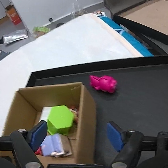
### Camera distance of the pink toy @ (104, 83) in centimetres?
Approx. 32.4 centimetres

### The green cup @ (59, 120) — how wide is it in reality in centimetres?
Approx. 5.4 centimetres

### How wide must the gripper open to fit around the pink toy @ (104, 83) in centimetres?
Approx. 3.5 centimetres

